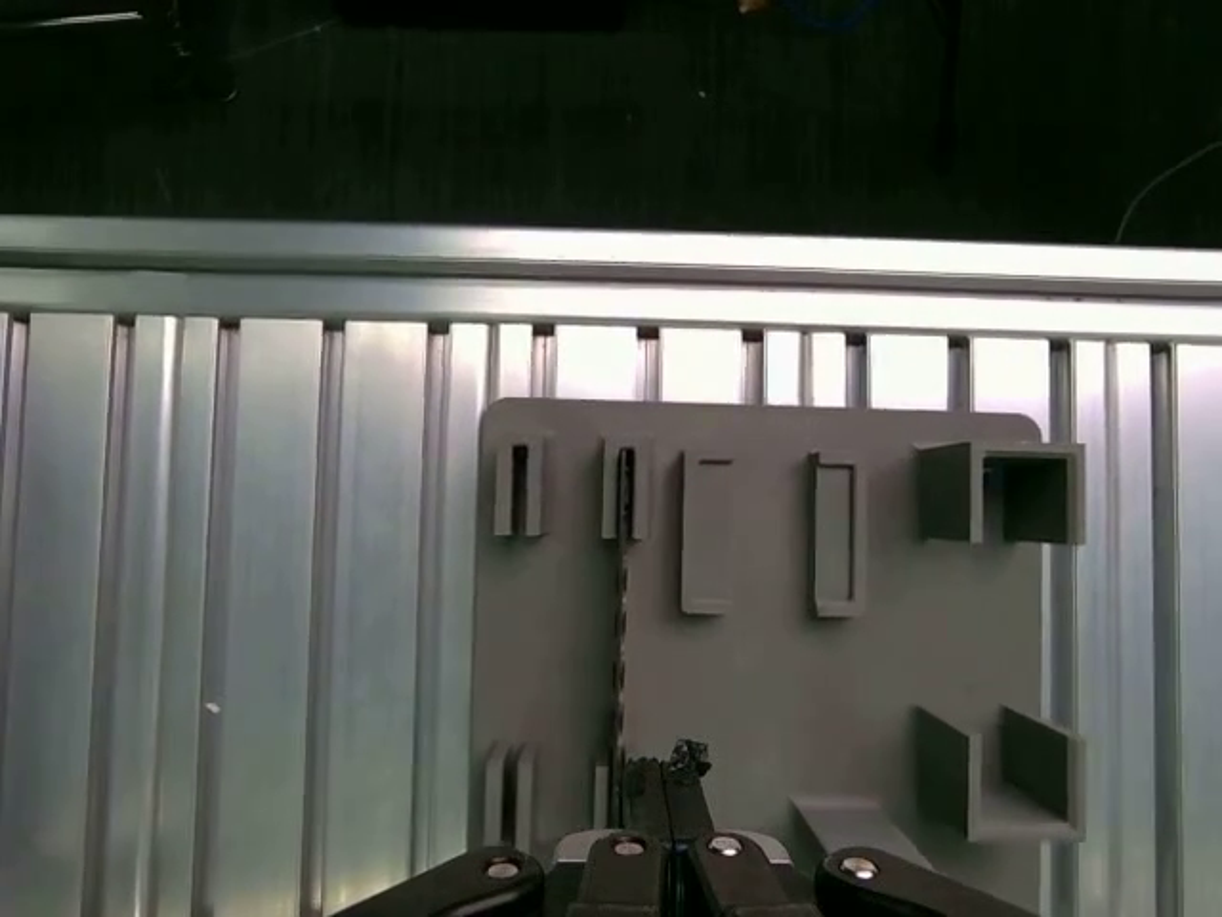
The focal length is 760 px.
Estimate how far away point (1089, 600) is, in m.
0.285
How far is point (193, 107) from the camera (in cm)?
109.2
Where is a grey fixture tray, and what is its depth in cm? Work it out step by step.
Position in the image: (833, 581)
Edge pixels: (476, 643), (1039, 661)
Span in the image = sqrt((1039 - 476)^2 + (661 - 643)^2) = 563 px
Actual span ≈ 20.7 cm
Distance = focal length * actual span / span in the image = 760 * 20.7 / 563 = 27.9 cm
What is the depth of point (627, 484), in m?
0.254
